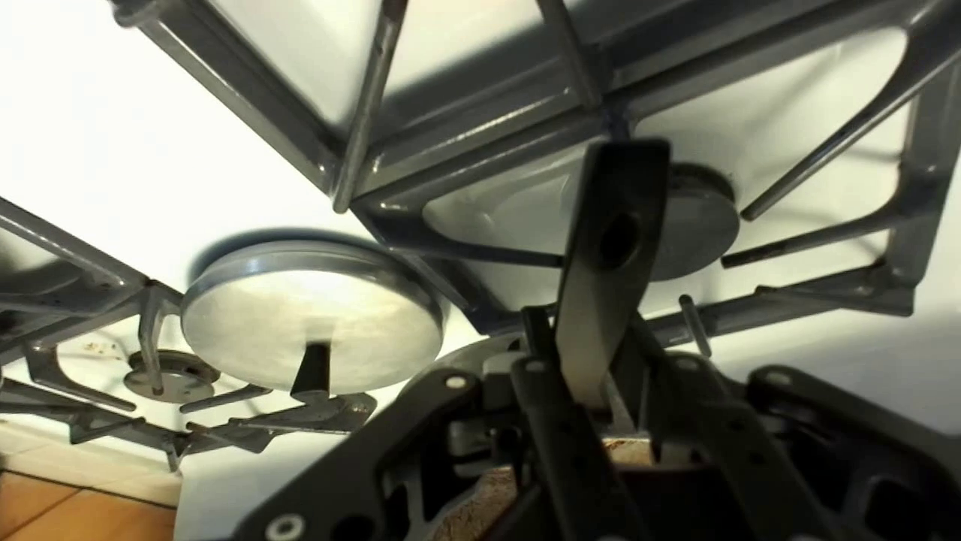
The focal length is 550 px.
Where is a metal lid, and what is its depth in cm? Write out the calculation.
Pixel: (291, 294)
Edges: (182, 307), (442, 325)
Apparent span = sqrt((442 - 182)^2 + (325 - 307)^2) = 261 px
True span: about 14.7 cm
Depth = focal length * true span / apparent span = 550 * 14.7 / 261 = 31.0 cm
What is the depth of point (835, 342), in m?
0.385
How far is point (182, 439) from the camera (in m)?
0.560
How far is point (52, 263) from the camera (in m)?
0.332
